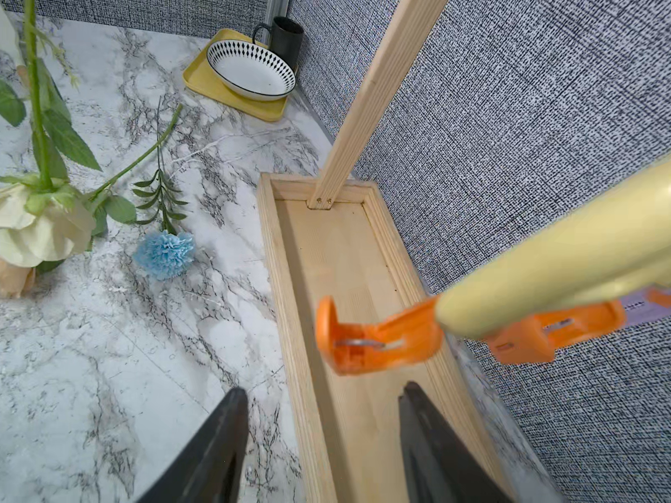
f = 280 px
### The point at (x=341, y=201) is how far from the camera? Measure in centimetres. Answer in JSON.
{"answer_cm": 56.7}

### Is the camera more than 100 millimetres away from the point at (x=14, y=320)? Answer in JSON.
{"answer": true}

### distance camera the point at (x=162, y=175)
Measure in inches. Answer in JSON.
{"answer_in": 17.2}

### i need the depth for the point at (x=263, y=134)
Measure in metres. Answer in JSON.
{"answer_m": 0.599}

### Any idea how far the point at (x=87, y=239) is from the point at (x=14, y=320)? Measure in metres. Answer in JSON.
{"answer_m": 0.158}

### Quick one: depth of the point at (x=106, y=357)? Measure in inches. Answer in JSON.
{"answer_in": 11.9}

